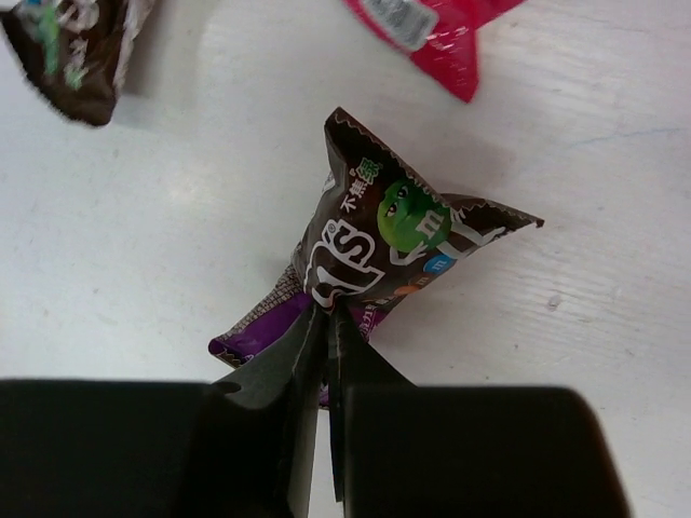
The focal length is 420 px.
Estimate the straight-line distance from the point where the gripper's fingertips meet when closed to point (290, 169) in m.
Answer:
0.054

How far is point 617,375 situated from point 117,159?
0.211m

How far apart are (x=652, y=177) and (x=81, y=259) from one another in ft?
0.752

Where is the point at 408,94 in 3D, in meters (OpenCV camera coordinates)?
(0.021, -0.056, 0.138)

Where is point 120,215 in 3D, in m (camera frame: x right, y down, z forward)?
(-0.098, -0.022, 0.182)

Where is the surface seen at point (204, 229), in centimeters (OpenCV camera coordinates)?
(-5.8, -1.5, 17.4)

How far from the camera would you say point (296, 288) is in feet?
0.479

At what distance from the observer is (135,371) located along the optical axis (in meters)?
0.210

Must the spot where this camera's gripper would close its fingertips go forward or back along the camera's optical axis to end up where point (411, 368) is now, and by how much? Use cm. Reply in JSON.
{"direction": "forward", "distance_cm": 2.1}

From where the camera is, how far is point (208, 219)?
172 mm

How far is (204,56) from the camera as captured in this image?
15.1 centimetres

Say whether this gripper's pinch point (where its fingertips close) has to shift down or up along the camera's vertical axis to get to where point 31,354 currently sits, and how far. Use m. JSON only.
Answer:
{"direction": "down", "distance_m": 0.032}

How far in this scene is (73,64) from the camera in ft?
0.444

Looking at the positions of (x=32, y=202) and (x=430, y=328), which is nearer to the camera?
(x=430, y=328)

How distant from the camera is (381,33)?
0.127m

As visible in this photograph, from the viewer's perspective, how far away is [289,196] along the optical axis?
0.160 m

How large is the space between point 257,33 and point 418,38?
5.7 cm

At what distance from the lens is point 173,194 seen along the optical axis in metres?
0.172

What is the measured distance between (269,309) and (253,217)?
0.042 metres

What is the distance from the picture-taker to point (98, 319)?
0.206m

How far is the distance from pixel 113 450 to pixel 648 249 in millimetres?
156

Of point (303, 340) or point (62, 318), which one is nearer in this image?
point (303, 340)

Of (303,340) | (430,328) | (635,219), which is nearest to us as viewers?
(303,340)

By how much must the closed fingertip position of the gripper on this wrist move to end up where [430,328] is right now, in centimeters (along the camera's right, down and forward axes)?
(3.9, 0.8, 1.3)

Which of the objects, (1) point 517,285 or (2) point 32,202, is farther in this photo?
(2) point 32,202

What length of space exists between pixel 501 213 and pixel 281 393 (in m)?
0.076

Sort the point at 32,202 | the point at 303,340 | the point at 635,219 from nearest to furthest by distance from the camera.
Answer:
the point at 303,340 < the point at 635,219 < the point at 32,202
